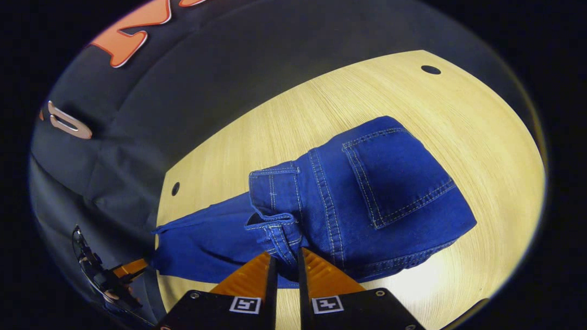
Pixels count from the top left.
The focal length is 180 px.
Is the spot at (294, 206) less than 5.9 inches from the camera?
No
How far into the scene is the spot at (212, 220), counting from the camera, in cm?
Around 29.4 centimeters
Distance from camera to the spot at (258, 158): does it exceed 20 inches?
No
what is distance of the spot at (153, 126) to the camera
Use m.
Around 0.368 meters
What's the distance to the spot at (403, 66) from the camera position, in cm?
Around 31.3 centimeters
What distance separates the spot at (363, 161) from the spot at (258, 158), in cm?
Around 21.4 centimeters
